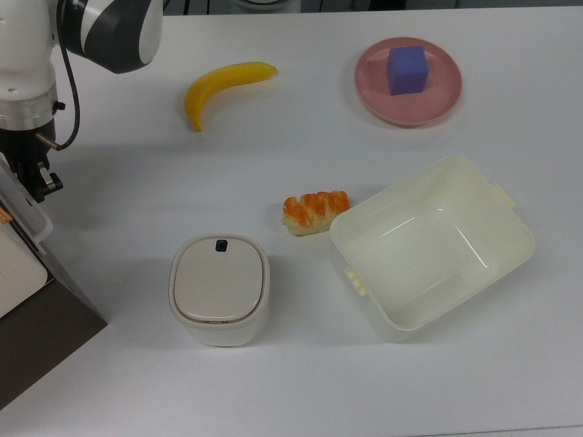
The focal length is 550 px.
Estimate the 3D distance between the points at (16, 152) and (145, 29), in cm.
22.4
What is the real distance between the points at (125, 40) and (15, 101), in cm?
13.6
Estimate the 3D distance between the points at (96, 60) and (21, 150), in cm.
14.8
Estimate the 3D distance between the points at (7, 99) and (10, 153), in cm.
9.8
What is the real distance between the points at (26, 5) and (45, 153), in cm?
21.3
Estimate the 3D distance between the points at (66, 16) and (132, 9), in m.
0.072
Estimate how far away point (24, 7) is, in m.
0.527
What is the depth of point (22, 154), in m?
0.671
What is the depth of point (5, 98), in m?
0.596
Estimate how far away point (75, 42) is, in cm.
61.4
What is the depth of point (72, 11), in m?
0.593
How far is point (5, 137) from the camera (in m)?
0.648
